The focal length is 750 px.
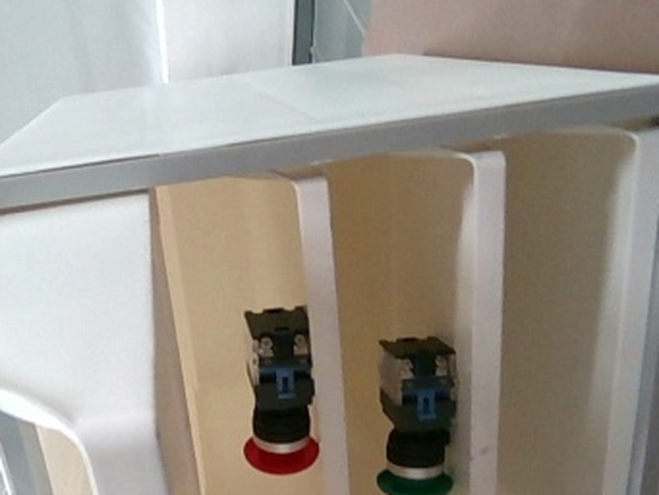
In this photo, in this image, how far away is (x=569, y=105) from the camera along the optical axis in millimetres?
292

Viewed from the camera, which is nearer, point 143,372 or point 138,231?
point 143,372

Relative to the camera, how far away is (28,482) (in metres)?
0.271

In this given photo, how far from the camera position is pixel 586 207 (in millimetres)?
341

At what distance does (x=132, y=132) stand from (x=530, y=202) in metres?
0.181

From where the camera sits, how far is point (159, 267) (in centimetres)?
21.8

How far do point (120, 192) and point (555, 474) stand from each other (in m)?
0.263

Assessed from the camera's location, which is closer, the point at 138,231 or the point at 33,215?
the point at 138,231

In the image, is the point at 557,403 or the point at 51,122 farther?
the point at 51,122

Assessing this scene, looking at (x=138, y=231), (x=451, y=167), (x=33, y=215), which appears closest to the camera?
(x=138, y=231)

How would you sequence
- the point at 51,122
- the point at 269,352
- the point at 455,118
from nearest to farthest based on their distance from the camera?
the point at 455,118
the point at 269,352
the point at 51,122

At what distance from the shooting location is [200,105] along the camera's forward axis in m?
0.386

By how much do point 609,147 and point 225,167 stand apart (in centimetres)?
15.9

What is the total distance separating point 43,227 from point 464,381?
0.201 meters

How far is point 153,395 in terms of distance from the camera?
0.401 ft

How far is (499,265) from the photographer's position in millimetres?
307

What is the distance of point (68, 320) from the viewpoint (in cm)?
15.7

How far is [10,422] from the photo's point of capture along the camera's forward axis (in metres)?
0.264

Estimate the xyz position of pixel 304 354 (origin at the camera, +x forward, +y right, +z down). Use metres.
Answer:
(0.347, -0.012, 0.050)

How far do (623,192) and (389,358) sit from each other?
0.413 ft

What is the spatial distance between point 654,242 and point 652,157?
0.035m

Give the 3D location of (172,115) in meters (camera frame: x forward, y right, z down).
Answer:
(0.362, -0.076, -0.063)

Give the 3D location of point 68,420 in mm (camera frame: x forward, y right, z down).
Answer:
(115, -42, 28)
